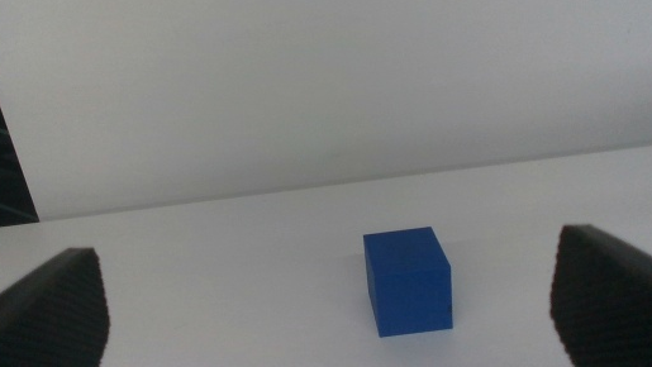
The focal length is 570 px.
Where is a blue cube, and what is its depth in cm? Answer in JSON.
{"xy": [408, 263], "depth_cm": 37.5}
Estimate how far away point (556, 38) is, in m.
0.600
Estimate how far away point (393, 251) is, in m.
0.391
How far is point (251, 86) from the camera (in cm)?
60.0
